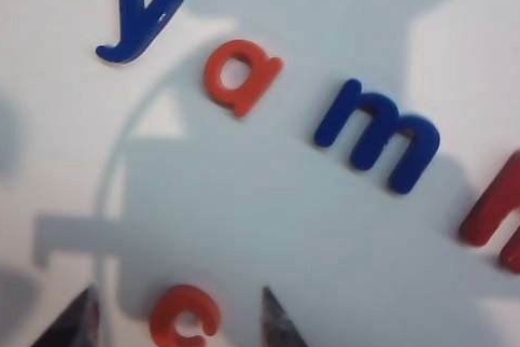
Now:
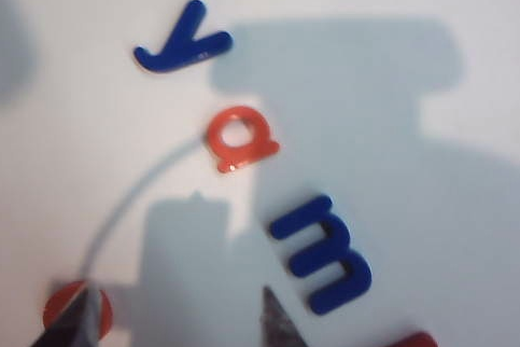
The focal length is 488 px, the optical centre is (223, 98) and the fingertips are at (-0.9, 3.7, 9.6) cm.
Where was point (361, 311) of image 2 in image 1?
[446, 165]
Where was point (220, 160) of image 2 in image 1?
[232, 106]
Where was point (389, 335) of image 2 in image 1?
[483, 175]
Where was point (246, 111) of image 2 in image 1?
[234, 45]
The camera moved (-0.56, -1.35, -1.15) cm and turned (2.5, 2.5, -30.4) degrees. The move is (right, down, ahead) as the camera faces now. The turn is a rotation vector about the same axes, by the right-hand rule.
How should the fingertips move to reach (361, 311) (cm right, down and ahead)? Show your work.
Same point in image 1: (446, 165)
Lens distortion: small
Corrected for the turn = (446, 165) rotated by (-2.5, -2.5, 30.4) degrees = (355, 283)
Parallax in y = 283 - 311 = -28 px
Pixels from centre = 283 - 98 = 185 px
Depth = (focal length * move down - pixels from centre * move ahead) / parallax = (488 * (-1.35) - 185 * (-1.15)) / (-28) = (-658.8 - (-212.75)) / (-28) = -446.05 / (-28) = 15.9 cm
Right of the camera = (x - centre x) * depth / focal length = (361 - 223) * 15.9 / 488 = 4.5 cm
Down from the camera = (y - centre y) * depth / focal length = (311 - 98) * 15.9 / 488 = 6.9 cm
From the fingertips = (right, down, depth) - fingertips = (4.5, 6.9, 15.9) - (-0.9, 3.7, 9.6) = (5.4, 3.2, 6.3) cm
If I closed now, would that point be between the fingertips? no
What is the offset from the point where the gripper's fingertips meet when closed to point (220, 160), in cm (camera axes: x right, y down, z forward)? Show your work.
Same point in image 1: (232, 106)
Lens distortion: small
Corrected for the turn = (232, 106) rotated by (-2.5, -2.5, 30.4) degrees = (201, 124)
Parallax in y = 124 - 160 = -36 px
Pixels from centre = 124 - 98 = 26 px
Depth = (focal length * move down - pixels from centre * move ahead) / parallax = (488 * (-1.35) - 26 * (-1.15)) / (-36) = (-658.8 - (-29.9)) / (-36) = -628.9 / (-36) = 17.5 cm
Right of the camera = (x - centre x) * depth / focal length = (220 - 223) * 17.5 / 488 = -0.1 cm
Down from the camera = (y - centre y) * depth / focal length = (160 - 98) * 17.5 / 488 = 2.2 cm
From the fingertips = (right, down, depth) - fingertips = (-0.1, 2.2, 17.5) - (-0.9, 3.7, 9.6) = (0.8, -1.5, 7.9) cm
If I closed now, would that point be between the fingertips? no
